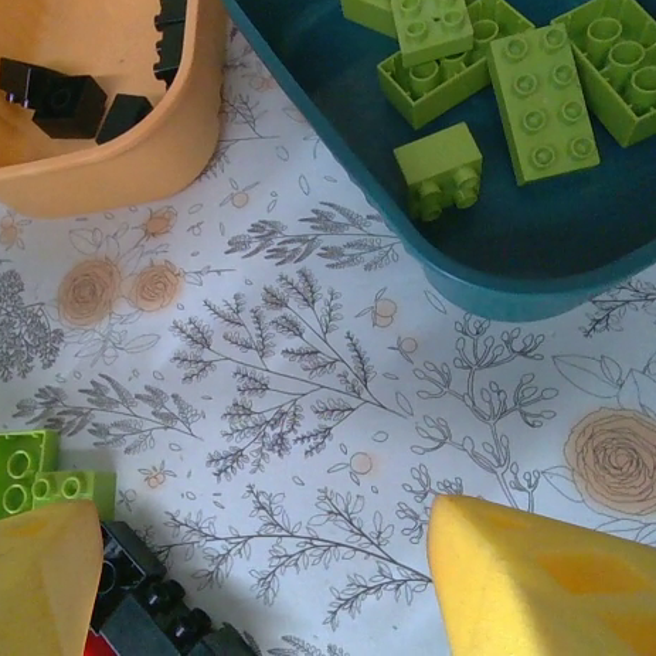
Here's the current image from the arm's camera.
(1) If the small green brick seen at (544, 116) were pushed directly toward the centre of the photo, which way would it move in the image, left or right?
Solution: left
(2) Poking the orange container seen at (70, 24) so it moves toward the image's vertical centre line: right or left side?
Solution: left
